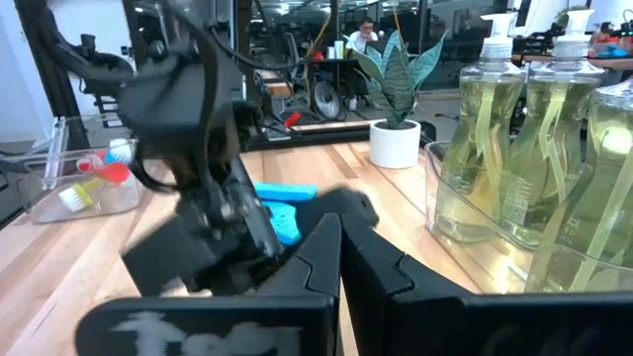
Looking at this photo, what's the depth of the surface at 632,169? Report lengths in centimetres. 19.9 centimetres
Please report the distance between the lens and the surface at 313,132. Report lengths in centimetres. 79.3 centimetres
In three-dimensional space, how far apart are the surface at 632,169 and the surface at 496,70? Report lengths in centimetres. 16.2 centimetres
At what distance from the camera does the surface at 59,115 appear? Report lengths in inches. 24.3 inches
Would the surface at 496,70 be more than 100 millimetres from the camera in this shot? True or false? True
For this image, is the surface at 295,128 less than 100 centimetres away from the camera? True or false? True
